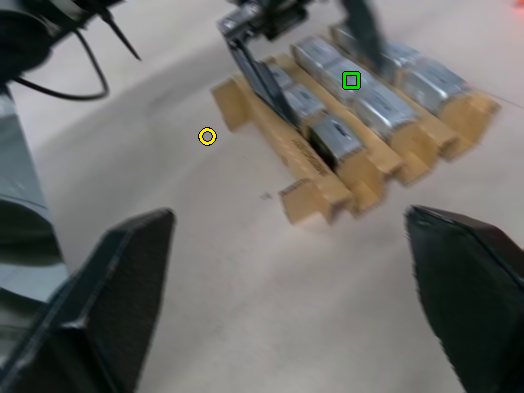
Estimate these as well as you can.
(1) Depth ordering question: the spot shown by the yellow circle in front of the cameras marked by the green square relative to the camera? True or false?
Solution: false
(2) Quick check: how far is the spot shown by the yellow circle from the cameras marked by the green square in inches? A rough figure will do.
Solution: 6 in
